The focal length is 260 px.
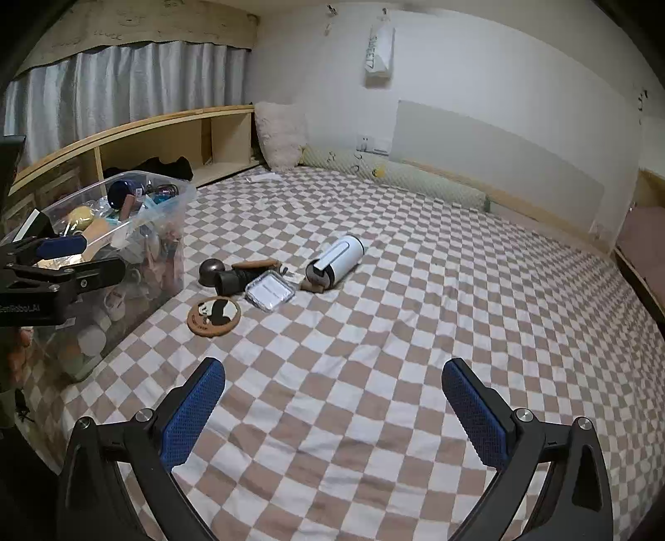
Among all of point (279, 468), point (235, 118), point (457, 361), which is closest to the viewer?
point (457, 361)

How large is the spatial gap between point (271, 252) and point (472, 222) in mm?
700

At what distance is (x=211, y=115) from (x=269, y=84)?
53.5 centimetres

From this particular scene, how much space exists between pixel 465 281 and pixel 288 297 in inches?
15.09

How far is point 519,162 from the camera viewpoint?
0.831 metres

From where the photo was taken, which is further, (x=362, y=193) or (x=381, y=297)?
(x=362, y=193)

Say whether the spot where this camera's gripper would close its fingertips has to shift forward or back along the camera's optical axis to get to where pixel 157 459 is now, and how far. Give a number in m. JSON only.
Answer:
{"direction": "back", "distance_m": 0.085}

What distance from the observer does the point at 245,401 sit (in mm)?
287

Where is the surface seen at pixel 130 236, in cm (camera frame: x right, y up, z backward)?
(-27.3, 6.5, -25.6)

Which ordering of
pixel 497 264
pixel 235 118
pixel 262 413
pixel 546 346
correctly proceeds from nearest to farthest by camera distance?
pixel 262 413, pixel 546 346, pixel 497 264, pixel 235 118

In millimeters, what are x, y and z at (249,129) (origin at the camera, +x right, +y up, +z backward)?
(-358, 655, -890)

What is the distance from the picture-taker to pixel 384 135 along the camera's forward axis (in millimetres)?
1022

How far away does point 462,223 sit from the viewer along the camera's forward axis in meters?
0.789

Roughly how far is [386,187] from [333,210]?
1.143 feet

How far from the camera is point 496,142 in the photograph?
0.831m

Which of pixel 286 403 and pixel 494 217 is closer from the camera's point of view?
pixel 286 403

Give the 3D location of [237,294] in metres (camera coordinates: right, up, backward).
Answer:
(-0.178, -0.017, -0.443)

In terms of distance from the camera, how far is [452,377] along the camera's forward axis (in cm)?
9.7

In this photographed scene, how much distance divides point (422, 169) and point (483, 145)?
0.324m

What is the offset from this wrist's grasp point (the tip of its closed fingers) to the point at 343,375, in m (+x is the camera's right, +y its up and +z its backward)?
(0.010, -0.086, -0.204)

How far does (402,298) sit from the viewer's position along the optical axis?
47.1cm

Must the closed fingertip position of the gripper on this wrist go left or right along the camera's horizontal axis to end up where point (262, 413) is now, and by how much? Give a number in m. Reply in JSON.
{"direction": "left", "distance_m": 0.090}

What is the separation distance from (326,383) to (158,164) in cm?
88.0

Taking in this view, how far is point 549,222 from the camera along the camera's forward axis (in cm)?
88.1

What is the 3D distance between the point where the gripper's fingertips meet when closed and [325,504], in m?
0.197

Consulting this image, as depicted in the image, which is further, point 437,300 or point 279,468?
point 437,300

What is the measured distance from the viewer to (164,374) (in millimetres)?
283
